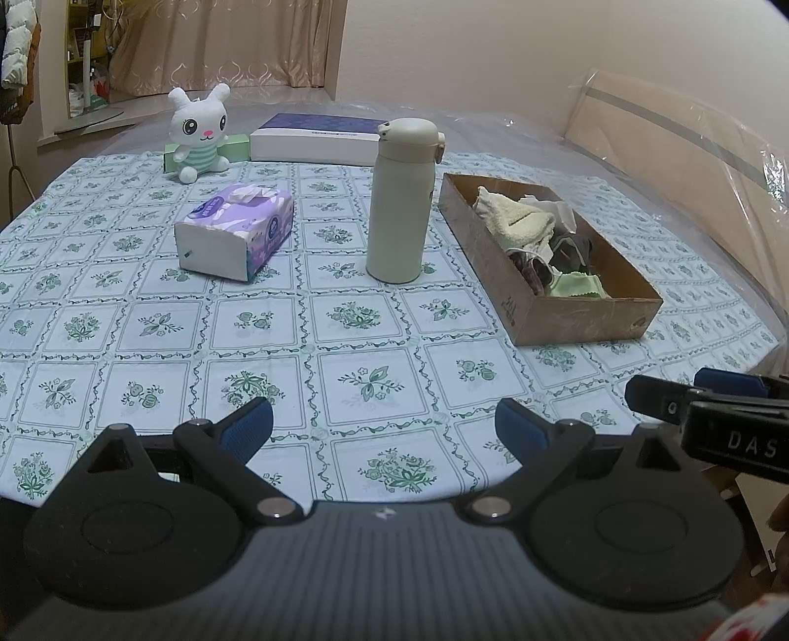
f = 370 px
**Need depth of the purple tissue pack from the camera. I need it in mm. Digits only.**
358

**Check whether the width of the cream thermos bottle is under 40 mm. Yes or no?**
No

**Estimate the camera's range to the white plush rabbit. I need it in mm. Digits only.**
536

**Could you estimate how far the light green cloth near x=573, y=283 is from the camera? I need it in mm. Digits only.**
376

